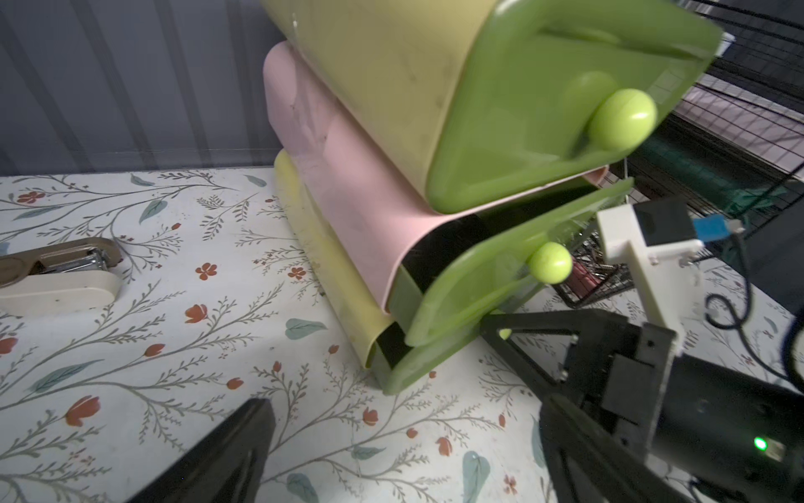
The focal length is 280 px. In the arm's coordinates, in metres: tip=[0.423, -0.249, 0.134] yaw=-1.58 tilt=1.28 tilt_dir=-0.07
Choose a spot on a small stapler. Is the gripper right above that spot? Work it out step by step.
Small stapler: at (71, 283)
Going straight down, the gripper lands at: (365, 481)
Gap right in the picture ≈ -0.212 m
Gap up in the picture ≈ 0.090 m
Picture right, in the arm's axes = (cos(yaw), sin(yaw)) = (cos(-1.58), sin(-1.58)) = (-0.009, -1.000)
Picture up, in the arm's axes = (-sin(yaw), cos(yaw)) = (1.000, -0.009)
Move = gap right × picture right + gap up × picture up = -0.212 × (-0.009, -1.000) + 0.090 × (1.000, -0.009) = (0.092, 0.211) m
New position = tip + move = (0.423, -0.249) + (0.092, 0.211) = (0.515, -0.038) m
Distance to move = √(0.092² + 0.211²) = 0.230 m
Lined up (within 0.02 m)? 0.230 ≥ 0.02, so no
